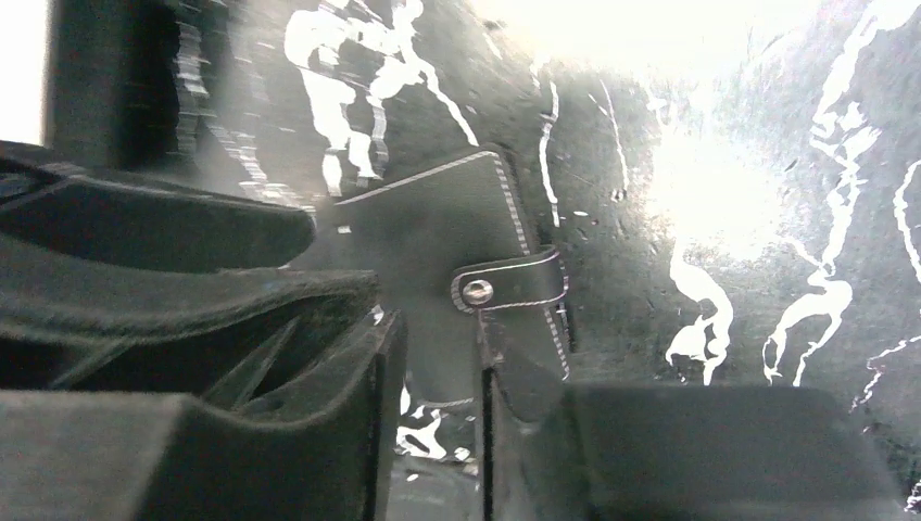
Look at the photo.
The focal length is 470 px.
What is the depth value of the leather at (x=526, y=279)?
That's 18.3 centimetres.

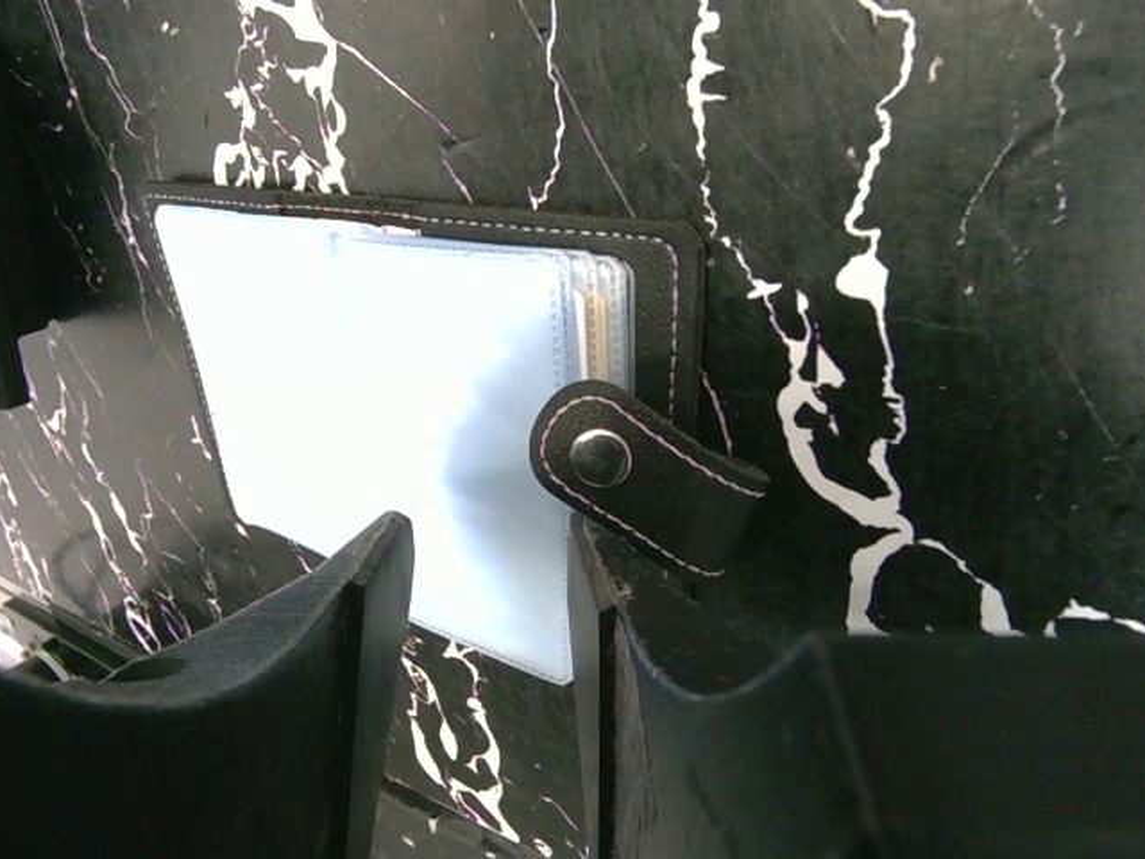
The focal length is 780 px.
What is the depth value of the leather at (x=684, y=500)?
That's 12.6 centimetres.

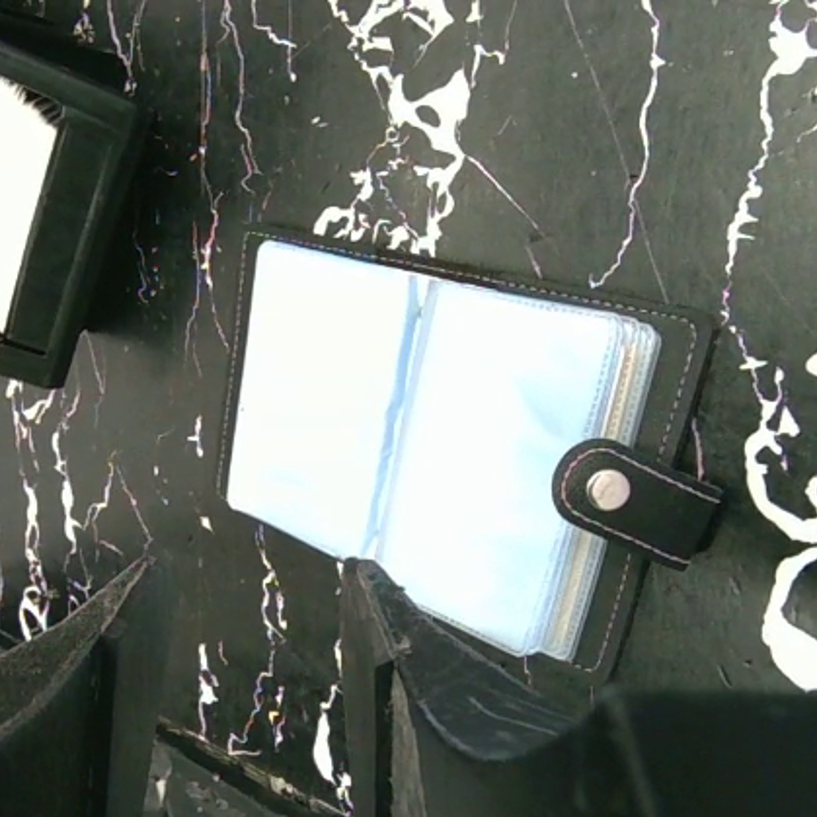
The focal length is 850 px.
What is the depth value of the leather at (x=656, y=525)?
That's 20.1 centimetres.

